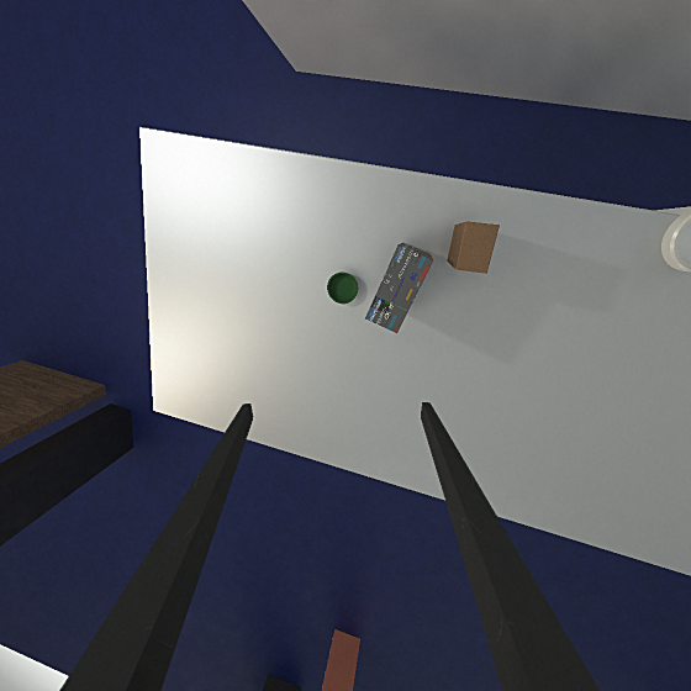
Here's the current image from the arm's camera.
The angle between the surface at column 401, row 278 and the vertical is 90°.
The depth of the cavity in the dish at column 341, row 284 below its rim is 1.2cm.
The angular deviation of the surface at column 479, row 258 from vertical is 90°.
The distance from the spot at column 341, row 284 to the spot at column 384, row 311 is 17.0cm.
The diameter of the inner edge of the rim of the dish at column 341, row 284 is 5.1cm.
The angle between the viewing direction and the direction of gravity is 23°.
